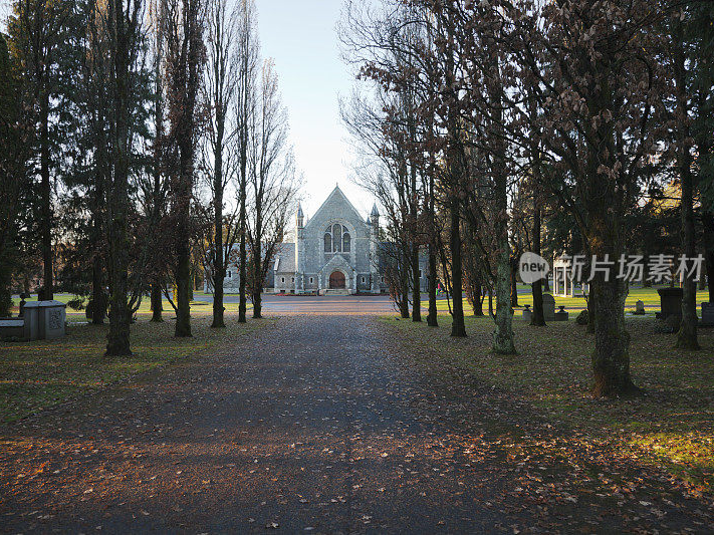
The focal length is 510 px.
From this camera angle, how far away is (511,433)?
21.7ft

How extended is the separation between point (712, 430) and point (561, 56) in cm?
560

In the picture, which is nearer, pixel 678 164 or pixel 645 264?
pixel 678 164

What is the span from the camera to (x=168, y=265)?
67.8 ft

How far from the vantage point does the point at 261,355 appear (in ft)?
47.9

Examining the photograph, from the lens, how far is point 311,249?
72574mm

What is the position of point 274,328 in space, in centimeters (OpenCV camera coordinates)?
(-403, 300, 2469)

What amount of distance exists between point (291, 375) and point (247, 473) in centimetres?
597

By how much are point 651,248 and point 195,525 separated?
2275 centimetres

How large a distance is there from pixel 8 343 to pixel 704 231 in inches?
1005

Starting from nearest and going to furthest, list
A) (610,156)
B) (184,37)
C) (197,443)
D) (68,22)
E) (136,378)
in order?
(197,443), (610,156), (136,378), (68,22), (184,37)

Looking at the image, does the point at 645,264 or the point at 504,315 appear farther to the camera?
the point at 645,264

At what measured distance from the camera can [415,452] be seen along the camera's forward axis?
228 inches

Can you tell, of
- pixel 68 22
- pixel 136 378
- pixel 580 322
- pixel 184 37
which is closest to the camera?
pixel 136 378

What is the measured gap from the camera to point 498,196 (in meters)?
13.6

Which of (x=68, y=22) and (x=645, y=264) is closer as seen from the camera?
(x=68, y=22)

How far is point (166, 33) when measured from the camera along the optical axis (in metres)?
18.8

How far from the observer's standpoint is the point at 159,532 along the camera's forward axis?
12.6 ft

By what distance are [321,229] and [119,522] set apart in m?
68.7

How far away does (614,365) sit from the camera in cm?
844

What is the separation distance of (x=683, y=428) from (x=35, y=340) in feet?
64.7

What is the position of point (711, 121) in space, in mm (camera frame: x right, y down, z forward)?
(8943, -3677, 13132)

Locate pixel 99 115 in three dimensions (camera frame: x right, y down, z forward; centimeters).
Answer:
(-740, -436, 1438)
